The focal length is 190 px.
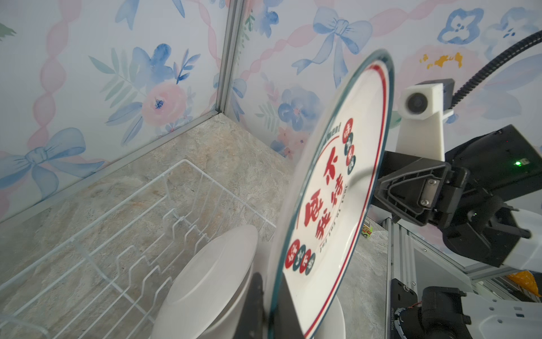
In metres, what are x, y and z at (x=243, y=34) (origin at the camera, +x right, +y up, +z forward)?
(-0.085, 0.386, 0.590)

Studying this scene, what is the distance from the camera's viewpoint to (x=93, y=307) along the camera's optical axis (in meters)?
0.288

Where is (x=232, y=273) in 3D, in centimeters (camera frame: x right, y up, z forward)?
(-4.8, -12.1, 23.2)

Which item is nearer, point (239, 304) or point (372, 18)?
point (239, 304)

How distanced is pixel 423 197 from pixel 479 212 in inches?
4.73

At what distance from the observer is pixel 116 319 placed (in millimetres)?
288

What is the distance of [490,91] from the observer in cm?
40.8

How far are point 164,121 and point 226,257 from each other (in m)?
0.452

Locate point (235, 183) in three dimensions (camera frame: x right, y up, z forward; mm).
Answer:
(-101, -38, 527)

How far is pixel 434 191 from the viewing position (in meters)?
0.200

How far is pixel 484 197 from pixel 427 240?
525 mm

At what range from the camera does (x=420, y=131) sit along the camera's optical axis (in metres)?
0.223

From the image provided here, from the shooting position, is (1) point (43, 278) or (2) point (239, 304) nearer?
(2) point (239, 304)

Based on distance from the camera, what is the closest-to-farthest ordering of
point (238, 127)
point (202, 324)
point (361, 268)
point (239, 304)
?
1. point (202, 324)
2. point (239, 304)
3. point (361, 268)
4. point (238, 127)

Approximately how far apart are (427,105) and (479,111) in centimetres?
37.5

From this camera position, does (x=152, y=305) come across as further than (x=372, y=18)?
No

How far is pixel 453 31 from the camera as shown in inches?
15.38

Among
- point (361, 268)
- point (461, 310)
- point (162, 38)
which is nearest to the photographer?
point (461, 310)

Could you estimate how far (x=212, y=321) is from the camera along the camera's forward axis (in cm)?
21.7

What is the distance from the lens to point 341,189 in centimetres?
17.7

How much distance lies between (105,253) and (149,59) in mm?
381

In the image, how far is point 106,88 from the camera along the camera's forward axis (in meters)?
0.371

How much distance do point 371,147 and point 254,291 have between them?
166 mm
